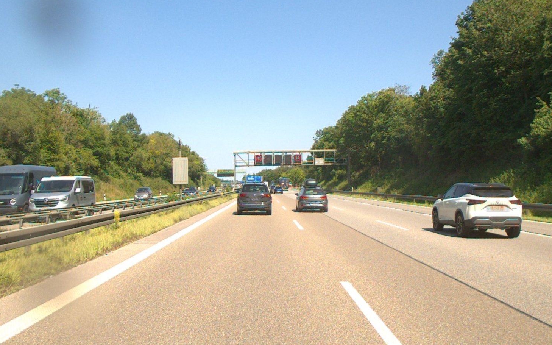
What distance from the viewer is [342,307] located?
773cm

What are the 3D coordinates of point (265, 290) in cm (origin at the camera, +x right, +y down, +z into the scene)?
(-15, 166, 902)

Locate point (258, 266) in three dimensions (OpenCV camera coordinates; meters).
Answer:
(-0.34, 1.71, 11.58)

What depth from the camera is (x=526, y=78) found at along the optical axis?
163 feet

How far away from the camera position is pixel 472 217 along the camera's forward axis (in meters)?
18.0

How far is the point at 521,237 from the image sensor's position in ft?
60.3

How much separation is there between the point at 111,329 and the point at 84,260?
18.3 ft

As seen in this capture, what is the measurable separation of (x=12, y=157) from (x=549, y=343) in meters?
73.6

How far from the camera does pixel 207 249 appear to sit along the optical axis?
14.7 m

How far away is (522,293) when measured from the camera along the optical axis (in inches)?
349

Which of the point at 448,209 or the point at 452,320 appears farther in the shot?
the point at 448,209

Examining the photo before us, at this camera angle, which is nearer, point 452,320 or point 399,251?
point 452,320

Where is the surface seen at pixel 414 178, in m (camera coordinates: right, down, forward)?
(16.87, 0.70, 74.36)

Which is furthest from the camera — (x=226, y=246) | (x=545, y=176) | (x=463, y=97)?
(x=463, y=97)

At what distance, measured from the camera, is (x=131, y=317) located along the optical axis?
7188 mm

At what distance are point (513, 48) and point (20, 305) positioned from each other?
4700 centimetres

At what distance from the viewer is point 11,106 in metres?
71.5

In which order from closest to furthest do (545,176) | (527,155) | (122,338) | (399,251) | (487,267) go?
(122,338)
(487,267)
(399,251)
(545,176)
(527,155)

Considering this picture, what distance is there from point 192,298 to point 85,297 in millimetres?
1462

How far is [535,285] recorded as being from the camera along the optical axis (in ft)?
31.4

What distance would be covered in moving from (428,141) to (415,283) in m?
72.0

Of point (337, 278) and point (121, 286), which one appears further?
point (337, 278)

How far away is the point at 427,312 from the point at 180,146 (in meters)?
34.2
